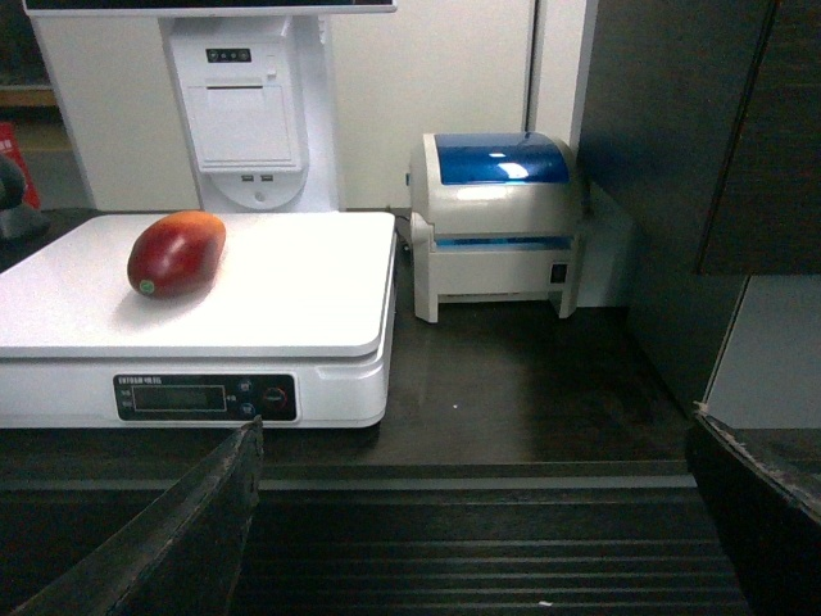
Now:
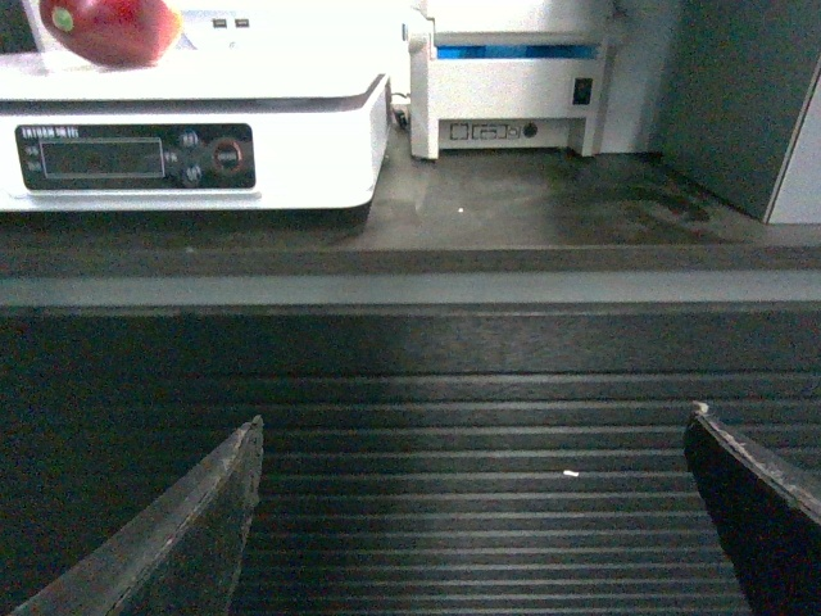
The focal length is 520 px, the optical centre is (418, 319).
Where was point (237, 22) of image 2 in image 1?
[263, 177]
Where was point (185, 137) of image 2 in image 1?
[242, 384]
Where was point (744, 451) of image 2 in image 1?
on the gripper
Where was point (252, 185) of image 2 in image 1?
[293, 418]
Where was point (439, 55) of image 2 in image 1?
[438, 247]
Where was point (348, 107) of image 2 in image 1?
[366, 362]
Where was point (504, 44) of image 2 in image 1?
[493, 238]
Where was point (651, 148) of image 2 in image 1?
[618, 304]
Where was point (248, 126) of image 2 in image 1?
[291, 376]
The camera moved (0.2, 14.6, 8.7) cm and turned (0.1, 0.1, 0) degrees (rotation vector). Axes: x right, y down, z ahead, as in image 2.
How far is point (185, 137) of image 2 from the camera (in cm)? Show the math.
Match in image 1: (242, 384)
Lens distortion: small
Corrected for the turn = (242, 384) rotated by (-0.1, -0.1, 0) degrees = (241, 385)
Disparity in y = 385 - 137 = 248 px
Pixels from centre = 385 - 319 = 66 px
Depth = (focal length × move down - pixels from centre × move ahead) / disparity = (520 × 14.6 - 66 × 8.7) / 248 = (7592 - 574.2) / 248 = 7017.8 / 248 = 28.3 cm
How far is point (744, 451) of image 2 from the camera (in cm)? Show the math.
Match in image 1: it moves with the camera, so can't triangulate
Depth ≈ 8.6 cm
